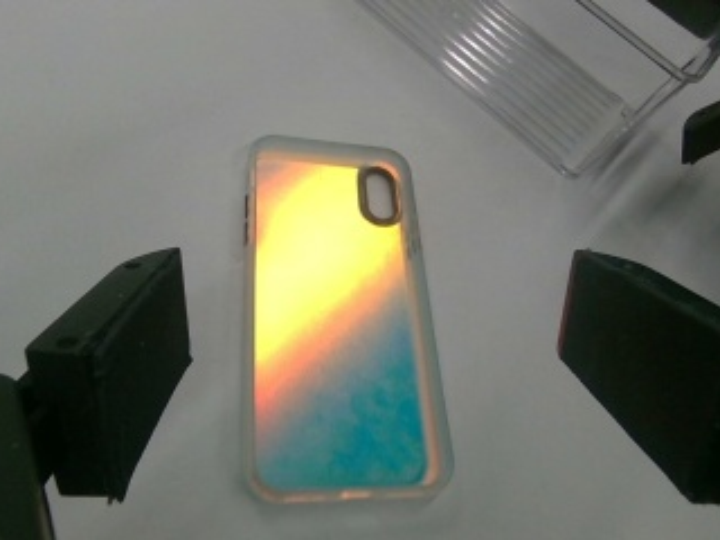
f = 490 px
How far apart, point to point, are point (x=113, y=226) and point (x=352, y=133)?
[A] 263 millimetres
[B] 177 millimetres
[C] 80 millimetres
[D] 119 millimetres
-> D
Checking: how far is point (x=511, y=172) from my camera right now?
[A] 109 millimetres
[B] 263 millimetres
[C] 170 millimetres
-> B
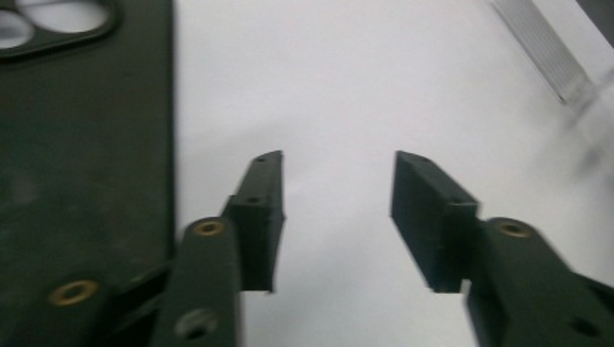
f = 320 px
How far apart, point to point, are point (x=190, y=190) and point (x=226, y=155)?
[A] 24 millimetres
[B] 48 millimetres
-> A
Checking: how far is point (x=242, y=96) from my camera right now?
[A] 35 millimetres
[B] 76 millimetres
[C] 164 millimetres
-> C
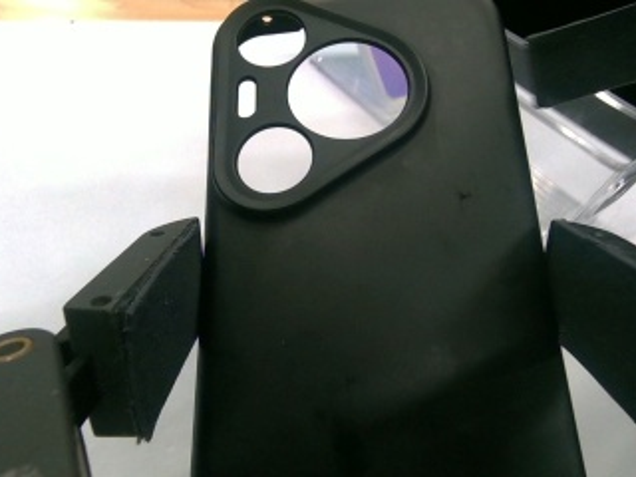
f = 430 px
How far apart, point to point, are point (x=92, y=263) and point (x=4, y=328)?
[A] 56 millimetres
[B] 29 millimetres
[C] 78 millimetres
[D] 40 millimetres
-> D
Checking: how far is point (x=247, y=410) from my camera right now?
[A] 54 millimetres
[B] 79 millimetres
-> B
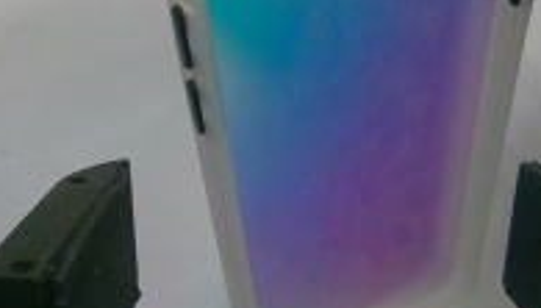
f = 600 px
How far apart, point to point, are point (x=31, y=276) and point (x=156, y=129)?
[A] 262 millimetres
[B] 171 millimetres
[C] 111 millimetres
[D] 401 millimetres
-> B
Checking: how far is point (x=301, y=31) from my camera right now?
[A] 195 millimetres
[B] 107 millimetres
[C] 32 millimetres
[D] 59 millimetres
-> B
